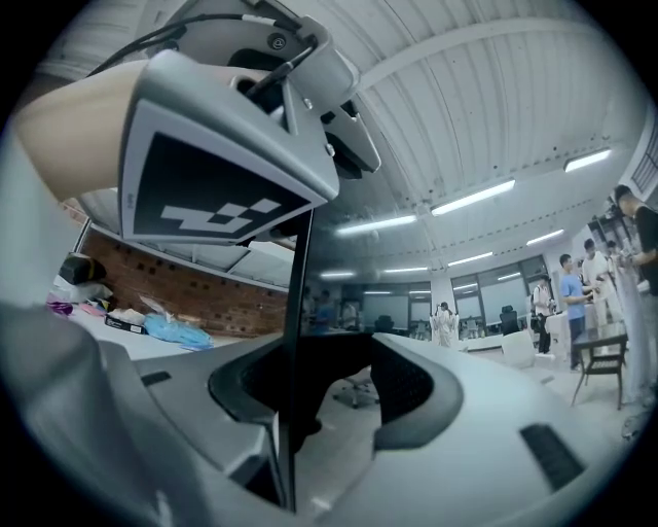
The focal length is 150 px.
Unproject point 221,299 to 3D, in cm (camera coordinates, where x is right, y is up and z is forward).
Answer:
(-72.4, -24.5, 86.9)

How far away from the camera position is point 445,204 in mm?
1624

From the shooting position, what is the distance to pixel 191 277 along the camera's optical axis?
75.3 cm

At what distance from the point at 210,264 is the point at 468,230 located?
4.12 meters

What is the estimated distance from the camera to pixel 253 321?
0.99 metres

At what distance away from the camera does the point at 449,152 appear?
4.309 ft

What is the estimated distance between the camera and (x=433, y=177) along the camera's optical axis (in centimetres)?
168.6

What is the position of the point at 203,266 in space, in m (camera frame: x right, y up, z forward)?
(-0.797, -0.029, 0.789)

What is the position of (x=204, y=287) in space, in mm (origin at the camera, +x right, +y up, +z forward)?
(-806, -165, 801)

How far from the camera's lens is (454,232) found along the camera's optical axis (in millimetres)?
2745

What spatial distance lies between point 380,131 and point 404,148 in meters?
0.35

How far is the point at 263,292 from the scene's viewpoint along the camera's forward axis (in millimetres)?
1099

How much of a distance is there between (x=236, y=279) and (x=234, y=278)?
19 mm

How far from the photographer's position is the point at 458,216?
2320 mm

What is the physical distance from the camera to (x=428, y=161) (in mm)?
1486
